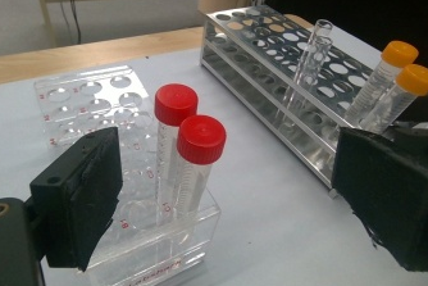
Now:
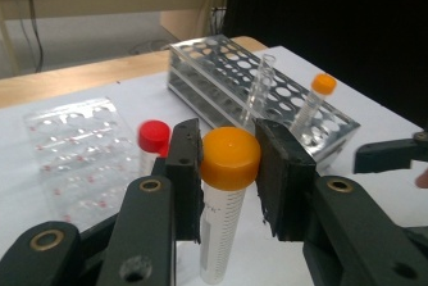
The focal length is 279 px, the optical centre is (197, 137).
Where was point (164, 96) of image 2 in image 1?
[196, 74]
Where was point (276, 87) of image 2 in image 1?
[330, 63]
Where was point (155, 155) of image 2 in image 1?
[177, 130]
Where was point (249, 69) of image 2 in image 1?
[297, 42]
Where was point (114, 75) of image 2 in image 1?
[144, 50]
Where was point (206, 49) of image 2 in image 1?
[247, 19]
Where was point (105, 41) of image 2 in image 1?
[142, 26]
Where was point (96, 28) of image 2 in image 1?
[134, 13]
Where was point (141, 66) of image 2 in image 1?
[173, 42]
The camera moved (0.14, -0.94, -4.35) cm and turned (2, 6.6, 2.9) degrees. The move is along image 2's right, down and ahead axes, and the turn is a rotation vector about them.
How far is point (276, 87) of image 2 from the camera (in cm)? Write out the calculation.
In image 1: (330, 63)
Lens distortion: small
Corrected for the turn = (330, 63) rotated by (-2, -6.6, -2.9) degrees = (288, 71)
Shift in y = 71 - 87 = -16 px
Pixels from centre = 71 - 137 = -66 px
Depth = (focal length * move down - pixels from centre * move ahead) / shift = (279 * (-0.94) - (-66) * (-4.35)) / (-16) = (-262.26 - 287.1) / (-16) = -549.36 / (-16) = 34.3 cm
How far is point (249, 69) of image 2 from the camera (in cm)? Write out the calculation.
In image 1: (297, 42)
Lens distortion: small
Corrected for the turn = (297, 42) rotated by (-2, -6.6, -2.9) degrees = (257, 52)
Shift in y = 52 - 69 = -17 px
Pixels from centre = 52 - 137 = -85 px
Depth = (focal length * move down - pixels from centre * move ahead) / shift = (279 * (-0.94) - (-85) * (-4.35)) / (-17) = (-262.26 - 369.75) / (-17) = -632.01 / (-17) = 37.2 cm
